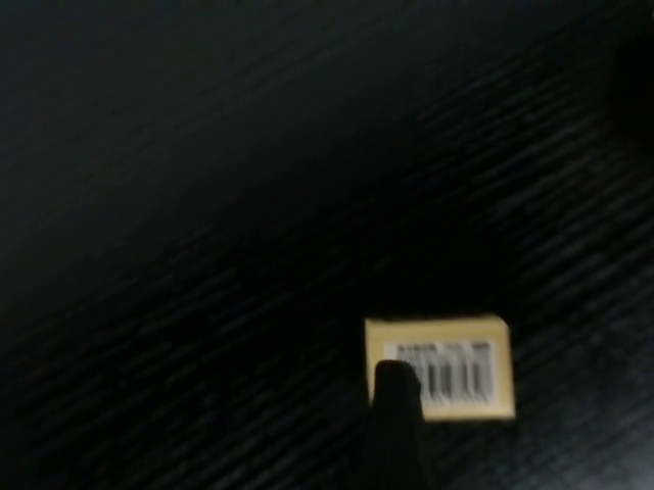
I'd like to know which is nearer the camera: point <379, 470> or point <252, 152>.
Going with point <379, 470>.
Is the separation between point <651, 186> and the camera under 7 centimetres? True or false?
false
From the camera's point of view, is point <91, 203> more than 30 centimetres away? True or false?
false
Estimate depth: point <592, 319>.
About 16.2 centimetres.
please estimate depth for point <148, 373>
That's 16.4 centimetres.
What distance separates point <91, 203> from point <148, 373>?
Close to 4.8 centimetres.
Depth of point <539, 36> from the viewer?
It's about 16.4 centimetres away.
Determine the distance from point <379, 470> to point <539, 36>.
Approximately 13.2 centimetres.
